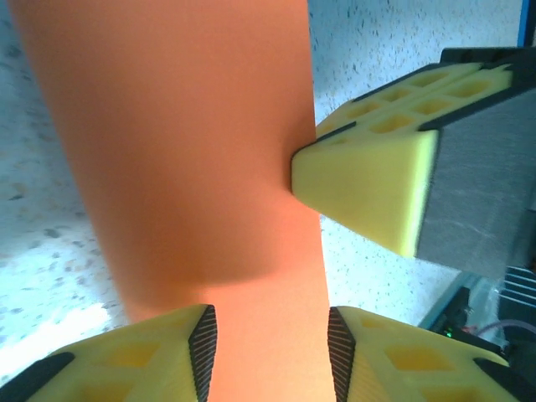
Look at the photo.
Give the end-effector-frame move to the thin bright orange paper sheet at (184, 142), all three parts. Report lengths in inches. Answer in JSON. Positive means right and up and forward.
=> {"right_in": -1, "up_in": 2, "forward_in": 1}
